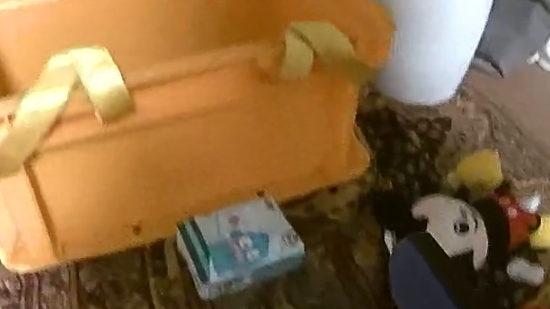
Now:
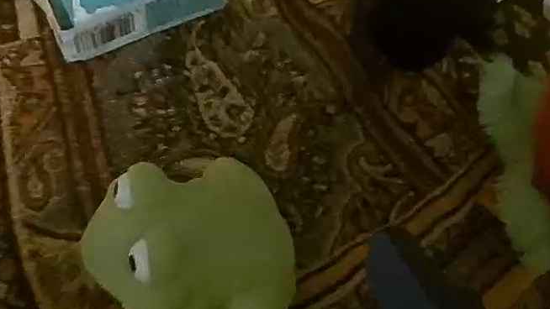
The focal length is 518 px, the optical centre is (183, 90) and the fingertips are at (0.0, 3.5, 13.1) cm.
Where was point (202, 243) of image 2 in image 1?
out of view
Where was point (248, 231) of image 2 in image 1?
out of view
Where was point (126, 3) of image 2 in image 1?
[241, 269]
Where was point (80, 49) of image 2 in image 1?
[210, 292]
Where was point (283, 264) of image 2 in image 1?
out of view
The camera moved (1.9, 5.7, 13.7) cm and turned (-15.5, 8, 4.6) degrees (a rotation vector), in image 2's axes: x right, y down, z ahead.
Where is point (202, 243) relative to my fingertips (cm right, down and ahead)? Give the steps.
In image 1: out of view, so can't triangulate
Depth by eye ≈ 12.0 cm
Right of the camera ≈ 0.5 cm
Down from the camera ≈ 3.7 cm
Offset = (right, down, depth) - fingertips = (0.5, 3.7, 12.0) - (0.0, 3.5, 13.1) = (0.5, 0.2, -1.1) cm
Between the fingers? yes
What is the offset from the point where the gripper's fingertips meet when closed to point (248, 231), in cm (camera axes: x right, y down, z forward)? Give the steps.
In image 1: out of view, so can't triangulate
Depth by eye ≈ 13.3 cm
Right of the camera = (x - centre x) * depth / focal length = (248 - 183) * 13.3 / 518 = 1.7 cm
Down from the camera = (y - centre y) * depth / focal length = (231 - 90) * 13.3 / 518 = 3.6 cm
Offset = (right, down, depth) - fingertips = (1.7, 3.6, 13.3) - (0.0, 3.5, 13.1) = (1.7, 0.1, 0.2) cm
Between the fingers? yes
